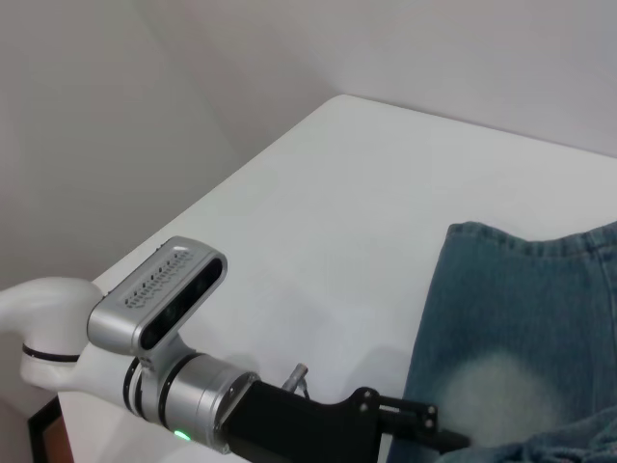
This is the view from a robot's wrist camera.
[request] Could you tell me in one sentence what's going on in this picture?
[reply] A white and silver robot arm with a black gripper reaches toward a piece of blue denim on a white table.
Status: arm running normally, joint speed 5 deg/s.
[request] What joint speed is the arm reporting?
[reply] 5 deg/s
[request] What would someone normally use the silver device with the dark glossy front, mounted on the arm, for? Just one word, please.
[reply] Sensing
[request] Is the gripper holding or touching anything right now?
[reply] It appears to be touching the blue denim fabric.
[request] Where along the depth axis is the surface at (147, 134), counting from the camera? A rough figure will do. Answer in a sentence.
[reply] That's 1.4 m.
[request] From the camera, how far is the faded leg at (521, 319)? A rough figure will do. Answer in a sentence.
[reply] I'd say 0.5 m.
[request] Depth of the surface at (488, 181) from the viewer? A rough figure will do. Tell me briefly.
[reply] 0.6 m.
